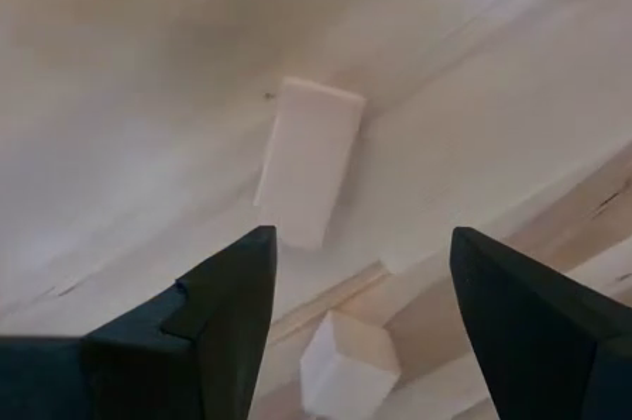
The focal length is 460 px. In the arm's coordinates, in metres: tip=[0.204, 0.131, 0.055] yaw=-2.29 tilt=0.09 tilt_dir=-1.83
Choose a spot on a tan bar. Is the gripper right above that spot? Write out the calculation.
Tan bar: at (309, 162)
Going straight down, the gripper lands at: (342, 166)
Offset right in the image ~ -0.013 m
Offset up in the image ~ 0.001 m
Image right, in the arm's axes = (cos(yaw), sin(yaw)) = (cos(-2.29), sin(-2.29)) = (-0.659, -0.752)
Image up, in the arm's axes = (-sin(yaw), cos(yaw)) = (0.752, -0.659)
Move = offset right * image right + offset up * image up = -0.013 * (-0.659, -0.752) + 0.001 * (0.752, -0.659) = (0.009, 0.009) m
Goal = tip + move = (0.204, 0.131) + (0.009, 0.009) = (0.213, 0.140) m
Length of the move = sqrt(0.009**2 + 0.009**2) = 0.013 m
Lined up (within 0.02 m)? 0.013 < 0.02, so yes
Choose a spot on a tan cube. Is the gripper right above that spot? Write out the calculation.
Tan cube: at (349, 360)
Going straight down, the gripper lands at: (342, 166)
Offset right in the image ~ 0.000 m
Offset up in the image ~ -0.071 m
Image right, in the arm's axes = (cos(yaw), sin(yaw)) = (cos(-2.29), sin(-2.29)) = (-0.659, -0.752)
Image up, in the arm's axes = (-sin(yaw), cos(yaw)) = (0.752, -0.659)
Move = offset right * image right + offset up * image up = 0.000 * (-0.659, -0.752) + (-0.071) * (0.752, -0.659) = (-0.053, 0.047) m
Goal = tip + move = (0.204, 0.131) + (-0.053, 0.047) = (0.151, 0.178) m
Length of the move = sqrt((-0.053)**2 + 0.047**2) = 0.071 m
Lined up (within 0.02 m)? 0.071 >= 0.02, so no
